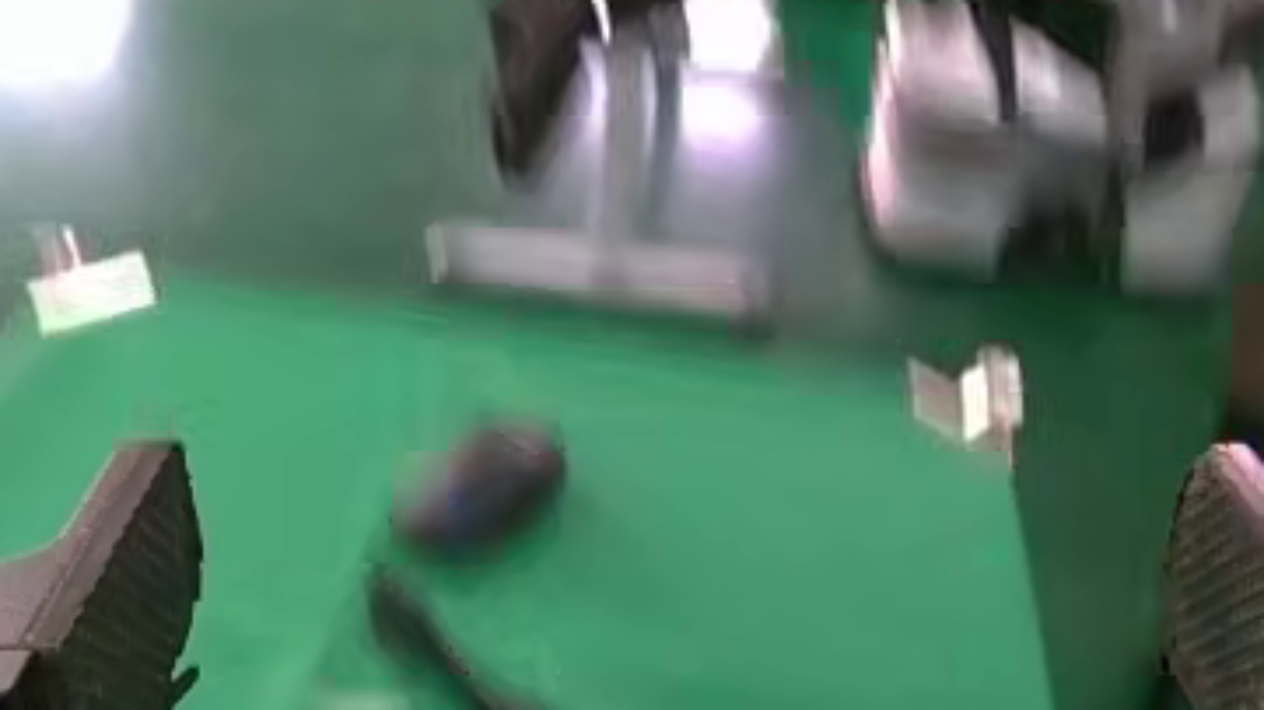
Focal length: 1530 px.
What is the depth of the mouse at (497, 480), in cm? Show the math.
True size ≈ 8.0 cm
Opposite edges: (405, 542), (556, 441)
Size in pixels = √((556 - 405)² + (542 - 441)²) = 182 px
Depth = focal length × true size / size in pixels = 1530 × 8.0 / 182 = 67.3 cm
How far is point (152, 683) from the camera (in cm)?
14.2
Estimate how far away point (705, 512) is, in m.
0.67
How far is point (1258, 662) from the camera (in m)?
0.14
